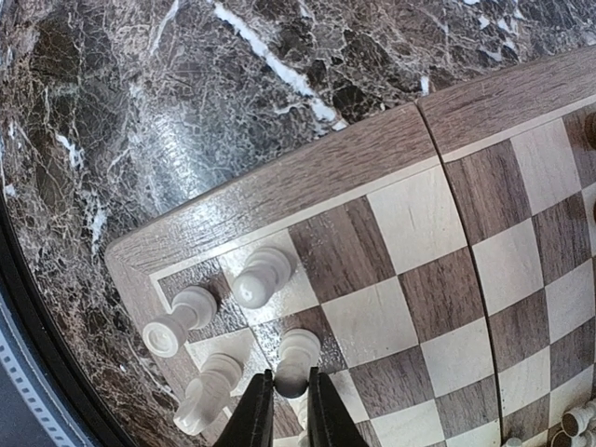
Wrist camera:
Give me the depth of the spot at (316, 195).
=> 4.2 inches
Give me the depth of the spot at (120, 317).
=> 6.3 inches
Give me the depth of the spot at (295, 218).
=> 4.3 inches
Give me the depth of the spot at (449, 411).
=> 4.4 inches
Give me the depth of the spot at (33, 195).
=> 6.2 inches
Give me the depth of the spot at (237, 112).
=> 5.2 inches
